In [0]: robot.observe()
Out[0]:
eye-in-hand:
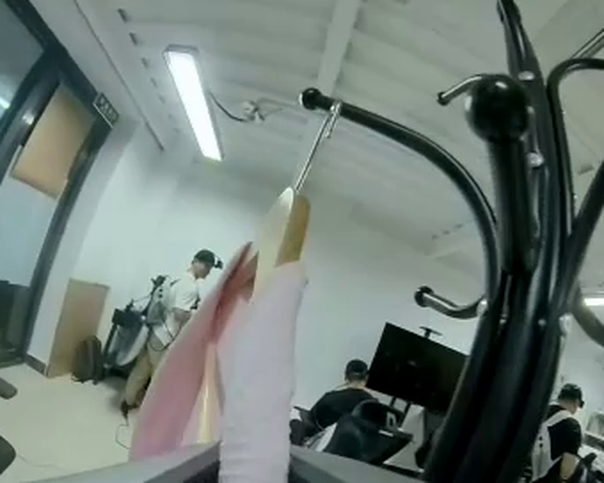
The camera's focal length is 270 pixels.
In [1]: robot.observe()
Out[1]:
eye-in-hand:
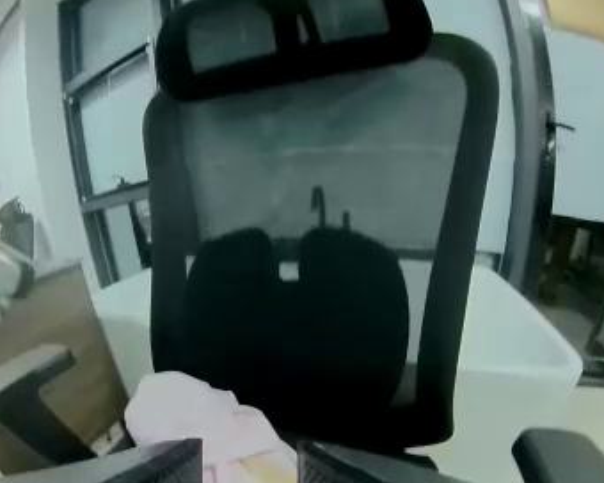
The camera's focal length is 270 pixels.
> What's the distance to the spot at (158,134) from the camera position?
0.43 m
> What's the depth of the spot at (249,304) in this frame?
0.37 m
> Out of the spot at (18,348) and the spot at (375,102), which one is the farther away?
the spot at (18,348)
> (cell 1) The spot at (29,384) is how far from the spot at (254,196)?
0.39 m
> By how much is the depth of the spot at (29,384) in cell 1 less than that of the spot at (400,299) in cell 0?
2.90 m
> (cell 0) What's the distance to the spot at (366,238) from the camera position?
3.22 m
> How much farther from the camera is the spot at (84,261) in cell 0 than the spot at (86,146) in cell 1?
0.44 m
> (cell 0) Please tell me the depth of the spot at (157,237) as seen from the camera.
2.80 m
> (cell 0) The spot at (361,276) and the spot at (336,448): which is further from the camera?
the spot at (361,276)
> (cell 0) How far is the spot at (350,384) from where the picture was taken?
1.99 m
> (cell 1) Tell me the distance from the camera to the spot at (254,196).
0.39 m
